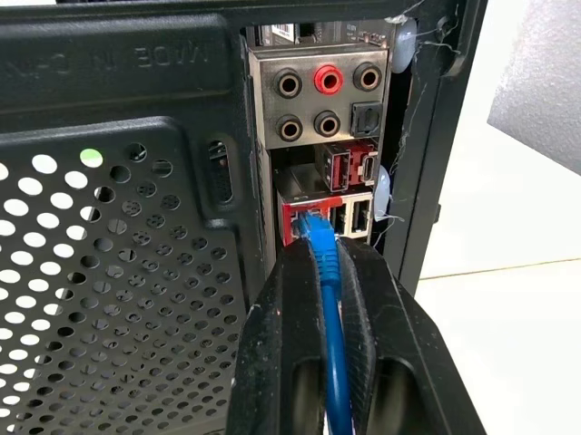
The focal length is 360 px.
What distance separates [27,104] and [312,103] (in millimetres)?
73

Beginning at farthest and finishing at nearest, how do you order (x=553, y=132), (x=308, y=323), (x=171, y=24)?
(x=553, y=132)
(x=171, y=24)
(x=308, y=323)

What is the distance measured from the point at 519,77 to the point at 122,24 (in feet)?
2.27

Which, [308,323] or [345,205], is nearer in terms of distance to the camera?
[308,323]

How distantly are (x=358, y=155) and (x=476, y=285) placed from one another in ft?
0.68

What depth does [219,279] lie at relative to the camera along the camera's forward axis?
0.13 m

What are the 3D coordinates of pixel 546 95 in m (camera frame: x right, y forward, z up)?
(0.411, 0.559, 0.193)

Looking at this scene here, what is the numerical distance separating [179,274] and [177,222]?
2.1 cm

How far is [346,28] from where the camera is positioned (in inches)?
4.66

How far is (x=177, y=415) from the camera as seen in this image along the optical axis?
164 millimetres

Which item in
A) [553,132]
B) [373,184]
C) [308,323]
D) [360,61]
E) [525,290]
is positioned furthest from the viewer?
[553,132]

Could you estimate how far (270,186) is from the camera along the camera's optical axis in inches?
4.86

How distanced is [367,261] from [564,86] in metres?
0.65

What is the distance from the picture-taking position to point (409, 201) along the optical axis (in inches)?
5.24

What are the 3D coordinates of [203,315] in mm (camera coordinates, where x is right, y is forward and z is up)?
(-31, 133, -37)

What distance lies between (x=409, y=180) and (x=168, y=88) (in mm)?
85

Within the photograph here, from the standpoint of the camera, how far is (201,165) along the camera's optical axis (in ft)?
0.34

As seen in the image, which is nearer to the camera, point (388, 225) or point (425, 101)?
point (425, 101)

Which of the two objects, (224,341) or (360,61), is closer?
(360,61)

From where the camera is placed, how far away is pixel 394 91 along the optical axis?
112mm

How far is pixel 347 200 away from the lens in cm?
12.8

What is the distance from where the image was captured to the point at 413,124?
117 mm

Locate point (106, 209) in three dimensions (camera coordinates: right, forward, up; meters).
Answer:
(-0.051, 0.102, 0.002)
